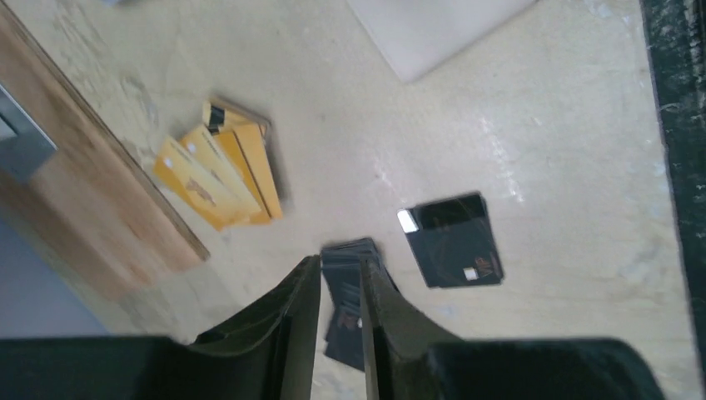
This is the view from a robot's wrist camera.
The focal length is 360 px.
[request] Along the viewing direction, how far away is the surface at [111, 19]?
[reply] About 0.285 metres
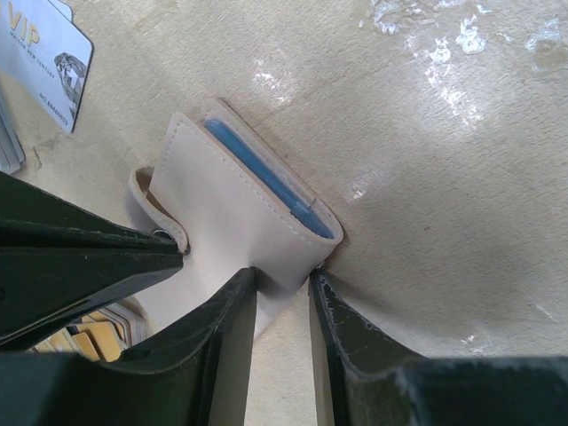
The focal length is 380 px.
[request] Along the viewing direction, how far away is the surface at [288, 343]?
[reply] About 0.169 metres
